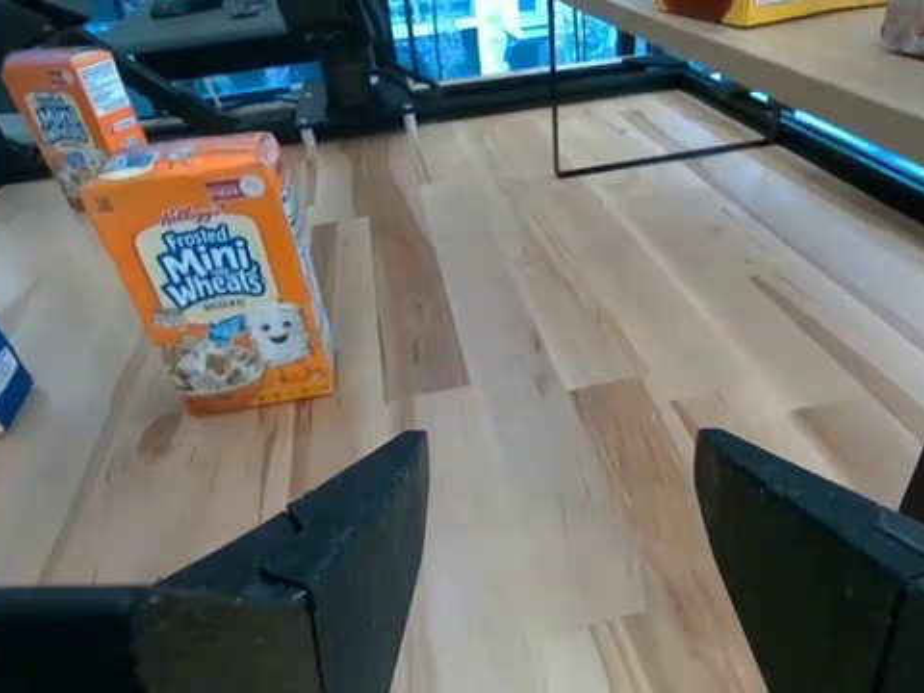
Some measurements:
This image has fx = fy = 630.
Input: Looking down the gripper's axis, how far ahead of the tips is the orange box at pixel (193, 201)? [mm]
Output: about 162 mm
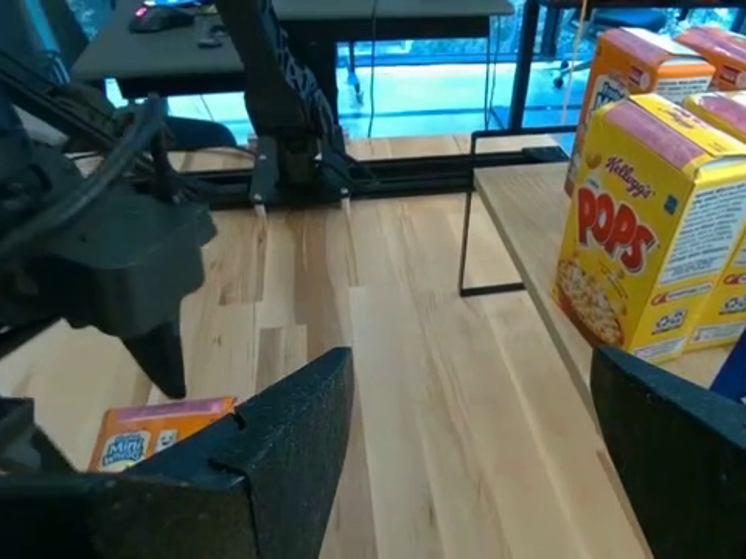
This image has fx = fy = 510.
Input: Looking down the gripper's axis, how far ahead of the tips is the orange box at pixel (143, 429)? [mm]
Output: about 122 mm
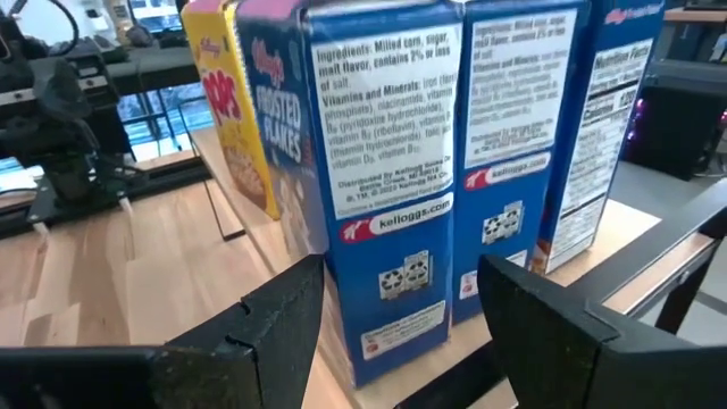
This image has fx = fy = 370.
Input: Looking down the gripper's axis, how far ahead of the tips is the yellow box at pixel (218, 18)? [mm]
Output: about 105 mm
